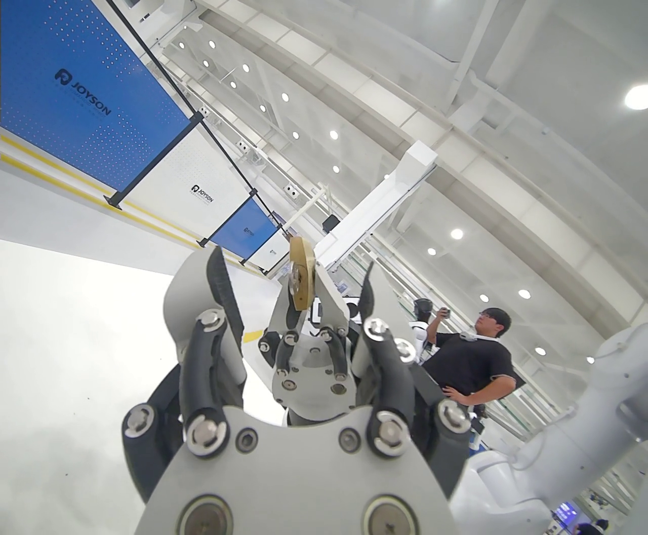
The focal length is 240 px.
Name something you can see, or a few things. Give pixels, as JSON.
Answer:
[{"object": "lock", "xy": [301, 276]}]

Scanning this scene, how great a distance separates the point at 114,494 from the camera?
0.691 feet

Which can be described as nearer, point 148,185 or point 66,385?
point 66,385

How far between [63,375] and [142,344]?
13.6 cm

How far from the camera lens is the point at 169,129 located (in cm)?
207.1

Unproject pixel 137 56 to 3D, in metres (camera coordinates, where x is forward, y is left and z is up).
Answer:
(1.520, 1.158, 1.461)

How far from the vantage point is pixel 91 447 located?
226 mm

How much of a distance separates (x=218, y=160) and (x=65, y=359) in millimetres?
2904

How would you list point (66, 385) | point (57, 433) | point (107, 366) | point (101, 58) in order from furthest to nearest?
1. point (101, 58)
2. point (107, 366)
3. point (66, 385)
4. point (57, 433)

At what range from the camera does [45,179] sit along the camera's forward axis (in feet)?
4.93

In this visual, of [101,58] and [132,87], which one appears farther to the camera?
[132,87]

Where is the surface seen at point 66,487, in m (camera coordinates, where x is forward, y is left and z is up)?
(0.183, 0.212, -0.192)

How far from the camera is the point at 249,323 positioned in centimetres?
276.6

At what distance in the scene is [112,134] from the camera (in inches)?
69.30

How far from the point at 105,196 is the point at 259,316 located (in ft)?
6.88

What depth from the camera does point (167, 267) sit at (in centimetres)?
218.2

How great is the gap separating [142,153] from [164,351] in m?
2.33

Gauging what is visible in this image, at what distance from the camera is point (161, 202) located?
8.588ft
